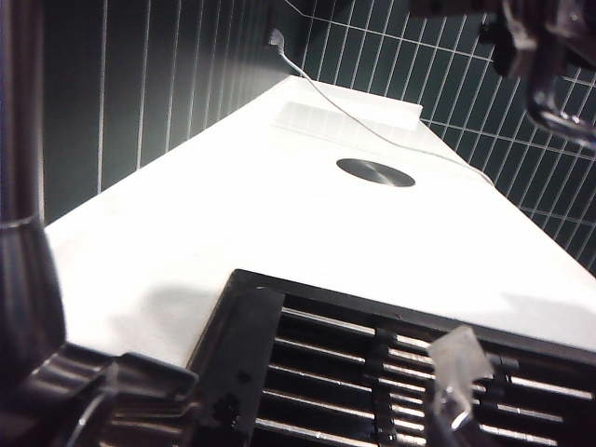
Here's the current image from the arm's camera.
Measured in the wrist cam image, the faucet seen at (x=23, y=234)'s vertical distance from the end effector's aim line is 1.2 centimeters up.
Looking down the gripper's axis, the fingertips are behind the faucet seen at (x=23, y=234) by 5.0 centimeters.
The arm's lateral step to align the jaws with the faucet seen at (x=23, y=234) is 8.0 centimeters to the left.
